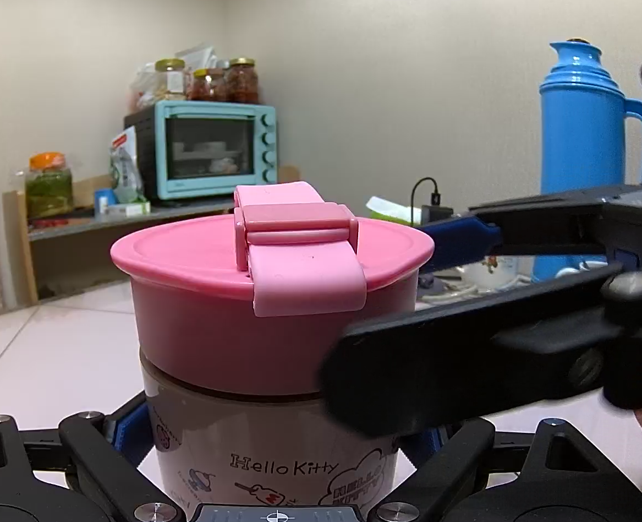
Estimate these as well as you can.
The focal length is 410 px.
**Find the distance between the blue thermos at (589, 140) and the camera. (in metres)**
Approx. 0.421 m

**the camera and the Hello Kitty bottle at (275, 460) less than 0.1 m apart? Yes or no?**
Yes

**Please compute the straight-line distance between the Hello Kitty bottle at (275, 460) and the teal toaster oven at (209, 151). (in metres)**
Approx. 1.261 m

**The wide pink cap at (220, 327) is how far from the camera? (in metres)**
Approx. 0.079 m

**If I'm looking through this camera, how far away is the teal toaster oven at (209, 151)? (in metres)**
Approx. 1.238 m

